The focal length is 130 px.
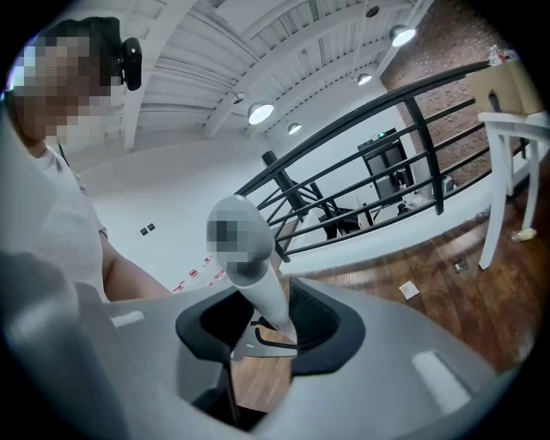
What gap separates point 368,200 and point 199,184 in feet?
19.324

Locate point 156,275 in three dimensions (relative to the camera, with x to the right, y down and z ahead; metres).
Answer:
(-1.535, 0.805, 1.288)

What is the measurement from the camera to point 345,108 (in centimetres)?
362.8

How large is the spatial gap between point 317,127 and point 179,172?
16.195ft

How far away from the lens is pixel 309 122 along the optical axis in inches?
172.56

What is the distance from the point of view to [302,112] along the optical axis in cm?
430.8

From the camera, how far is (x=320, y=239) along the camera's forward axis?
205.1 cm

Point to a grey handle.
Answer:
(268, 301)

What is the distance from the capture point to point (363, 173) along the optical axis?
15.213ft

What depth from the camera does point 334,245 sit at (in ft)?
3.710

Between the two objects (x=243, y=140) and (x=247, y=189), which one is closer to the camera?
(x=247, y=189)

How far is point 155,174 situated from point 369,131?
672.1 centimetres

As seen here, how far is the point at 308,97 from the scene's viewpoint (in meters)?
3.915

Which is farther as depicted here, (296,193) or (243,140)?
(243,140)

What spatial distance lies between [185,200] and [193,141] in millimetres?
1484

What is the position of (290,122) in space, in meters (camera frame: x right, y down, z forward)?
(0.715, -3.798, 4.659)

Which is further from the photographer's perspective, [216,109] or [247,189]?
[216,109]

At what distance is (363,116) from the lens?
0.530 m
